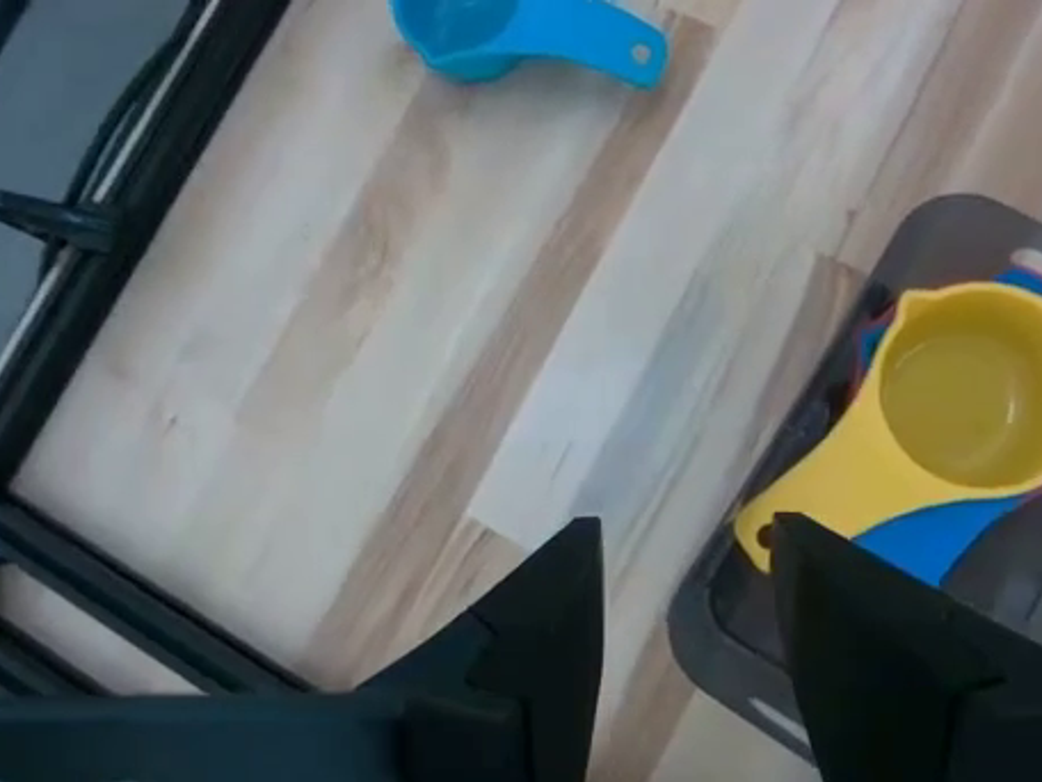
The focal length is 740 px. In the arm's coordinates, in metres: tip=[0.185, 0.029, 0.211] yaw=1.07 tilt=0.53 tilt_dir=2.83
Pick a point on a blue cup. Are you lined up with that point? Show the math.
Blue cup: pixel (465, 46)
Spot straight below the gripper: (699, 549)
Offset right in the image ≈ -0.111 m
Offset up in the image ≈ 0.248 m
Image right, in the arm's axes = (cos(yaw), sin(yaw)) = (cos(1.07), sin(1.07)) = (0.480, 0.877)
Image up, in the arm's axes = (-sin(yaw), cos(yaw)) = (-0.877, 0.480)
Move = offset right × image right + offset up × image up = -0.111 × (0.480, 0.877) + 0.248 × (-0.877, 0.480) = (-0.271, 0.022) m
Target = tip + move = (0.185, 0.029) + (-0.271, 0.022) = (-0.086, 0.051) m
Distance to move = √((-0.271)² + 0.022²) = 0.272 m
Lined up (within 0.02 m)? 0.272 ≥ 0.02, so no
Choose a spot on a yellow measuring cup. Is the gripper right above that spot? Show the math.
Yellow measuring cup: pixel (967, 424)
Spot straight below the gripper: (699, 549)
Offset right in the image ≈ 0.113 m
Offset up in the image ≈ 0.050 m
Image right, in the arm's axes = (cos(yaw), sin(yaw)) = (cos(1.07), sin(1.07)) = (0.480, 0.877)
Image up, in the arm's axes = (-sin(yaw), cos(yaw)) = (-0.877, 0.480)
Move = offset right × image right + offset up × image up = 0.113 × (0.480, 0.877) + 0.050 × (-0.877, 0.480) = (0.010, 0.123) m
Target = tip + move = (0.185, 0.029) + (0.010, 0.123) = (0.195, 0.152) m
Distance to move = √(0.010² + 0.123²) = 0.123 m
Lined up (within 0.02 m)? 0.123 ≥ 0.02, so no
